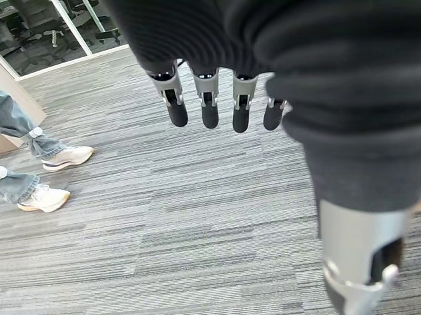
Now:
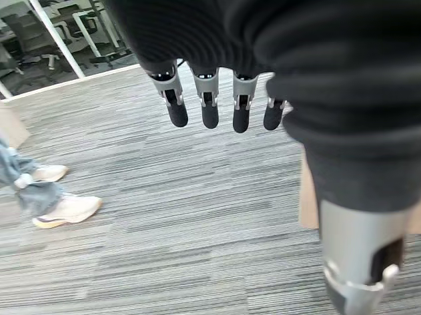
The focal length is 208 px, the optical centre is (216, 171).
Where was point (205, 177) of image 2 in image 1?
[237, 158]
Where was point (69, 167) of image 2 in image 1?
[95, 148]
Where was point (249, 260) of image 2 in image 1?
[293, 238]
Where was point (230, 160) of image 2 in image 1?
[261, 140]
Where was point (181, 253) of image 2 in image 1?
[223, 231]
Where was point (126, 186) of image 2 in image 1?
[157, 167]
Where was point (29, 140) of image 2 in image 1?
[46, 122]
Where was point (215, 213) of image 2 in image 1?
[252, 193]
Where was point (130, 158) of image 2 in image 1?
[155, 139]
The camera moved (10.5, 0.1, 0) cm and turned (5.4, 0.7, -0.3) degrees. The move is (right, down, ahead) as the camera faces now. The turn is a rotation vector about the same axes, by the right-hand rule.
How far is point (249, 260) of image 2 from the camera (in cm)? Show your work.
Same point in image 1: (293, 238)
Lens distortion: small
Corrected for the turn = (293, 238) rotated by (-5.4, -0.7, 0.3) degrees = (292, 260)
Disparity in x = 292 - 249 = 43 px
Pixels from centre = 292 - 216 = 76 px
Depth = (focal length * move right - pixels from centre * move ahead) / disparity = (208 * 10.5 - 76 * 0) / 43 = (2184 - 0) / 43 = 2184 / 43 = 50.8 cm
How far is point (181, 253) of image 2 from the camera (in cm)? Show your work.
Same point in image 1: (223, 231)
Lens distortion: small
Corrected for the turn = (223, 231) rotated by (-5.4, -0.7, 0.3) degrees = (220, 253)
Disparity in x = 220 - 181 = 39 px
Pixels from centre = 220 - 216 = 4 px
Depth = (focal length * move right - pixels from centre * move ahead) / disparity = (208 * 10.5 - 4 * 0) / 39 = (2184 - 0) / 39 = 2184 / 39 = 56.0 cm
